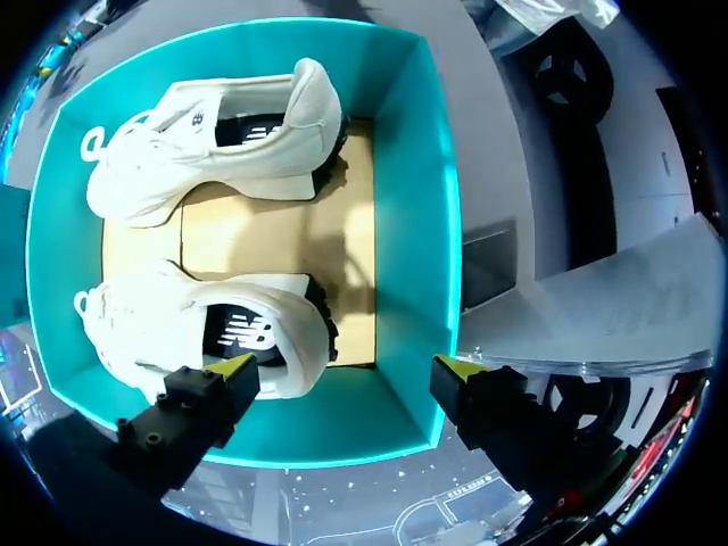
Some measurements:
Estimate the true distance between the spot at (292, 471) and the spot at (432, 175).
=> Approximately 39 cm.
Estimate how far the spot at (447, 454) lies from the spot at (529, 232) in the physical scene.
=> 39 cm or so.
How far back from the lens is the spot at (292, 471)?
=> It's 25 cm away.
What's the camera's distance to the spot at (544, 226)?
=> It's about 32 cm away.
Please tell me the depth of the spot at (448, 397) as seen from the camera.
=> I'd say 9 cm.
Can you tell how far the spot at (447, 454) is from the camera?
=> Around 30 cm.
